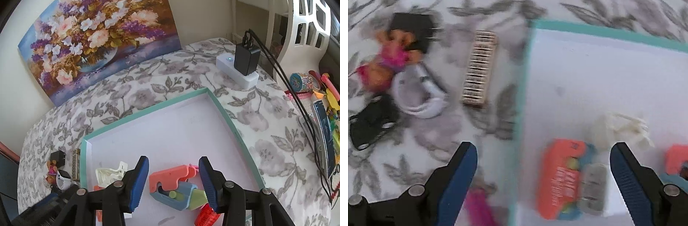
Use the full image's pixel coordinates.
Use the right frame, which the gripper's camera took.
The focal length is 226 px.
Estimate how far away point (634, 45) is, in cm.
24.0
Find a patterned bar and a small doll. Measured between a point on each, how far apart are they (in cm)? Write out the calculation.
Patterned bar: pixel (480, 68), depth ≈ 21.1 cm
Small doll: pixel (389, 58), depth ≈ 17.5 cm
Offset across the image ≈ 8.5 cm
Depth offset = 21.1 − 17.5 = 3.6 cm
Straight-line distance = √(offset across the image² + depth offset²) = √(8.5² + 3.6²) = 9.2 cm
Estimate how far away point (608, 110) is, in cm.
21.8
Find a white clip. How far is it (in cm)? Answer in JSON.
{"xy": [621, 129], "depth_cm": 16.4}
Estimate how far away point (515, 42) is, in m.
0.241
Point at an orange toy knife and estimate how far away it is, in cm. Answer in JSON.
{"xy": [558, 180], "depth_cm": 16.9}
